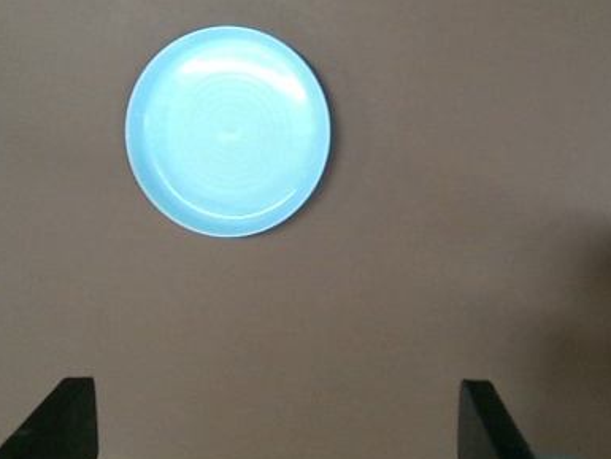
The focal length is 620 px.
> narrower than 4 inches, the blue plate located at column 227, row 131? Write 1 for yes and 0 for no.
0
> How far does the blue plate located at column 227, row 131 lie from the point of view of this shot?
21.7 inches
